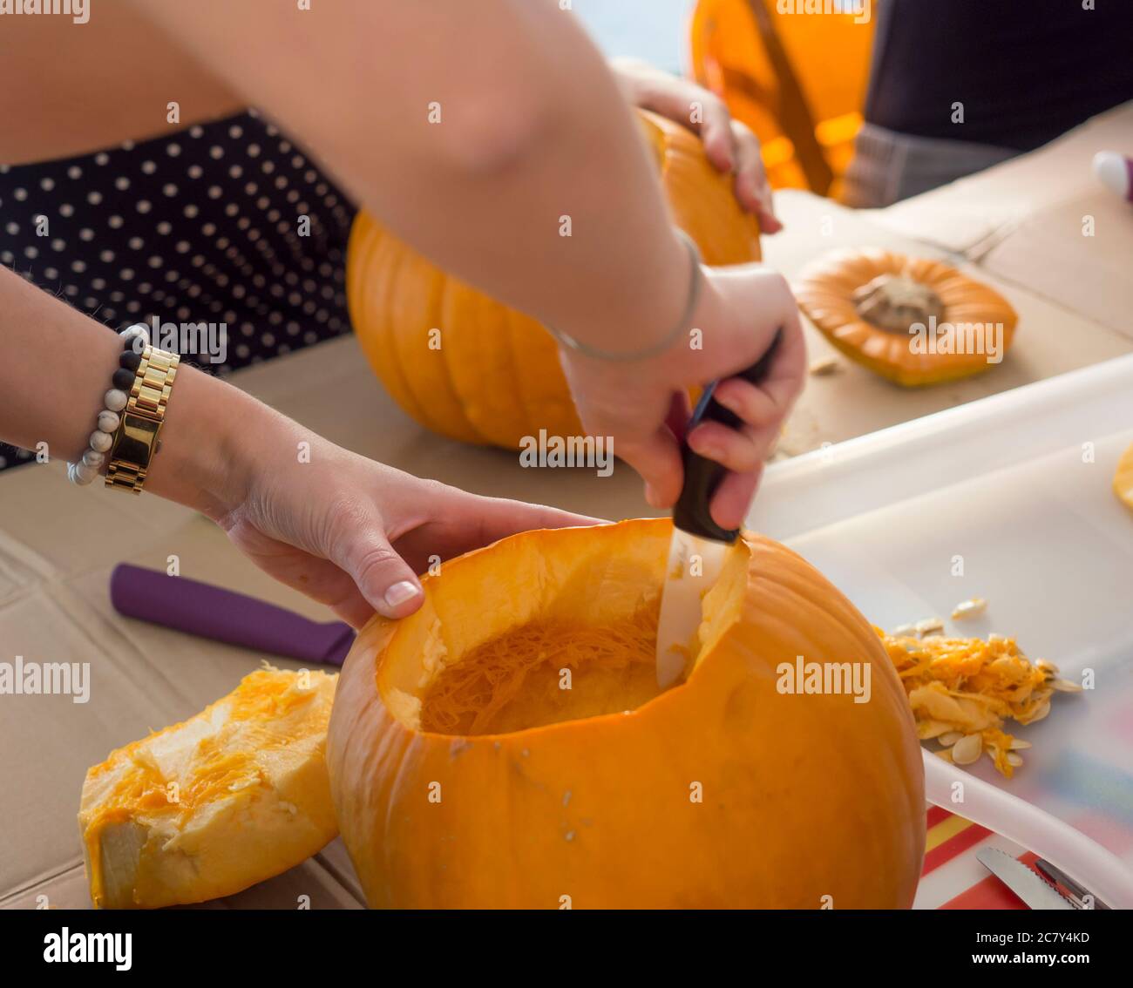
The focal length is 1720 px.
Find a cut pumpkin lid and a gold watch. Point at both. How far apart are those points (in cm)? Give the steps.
Cut pumpkin lid: at (905, 315), depth ≈ 108.7 cm
Gold watch: at (142, 421), depth ≈ 77.0 cm
Difference in the image plane ≈ 41.1 cm
Depth difference = 108.7 - 77.0 = 31.7 cm
Total distance = √(difference in the image plane² + depth difference²) = √(41.1² + 31.7²) = 51.9 cm
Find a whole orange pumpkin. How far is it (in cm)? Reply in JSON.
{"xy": [616, 759], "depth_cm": 63.1}
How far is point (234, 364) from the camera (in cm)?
117.9
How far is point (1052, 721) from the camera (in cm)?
79.3
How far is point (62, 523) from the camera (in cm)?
101.3
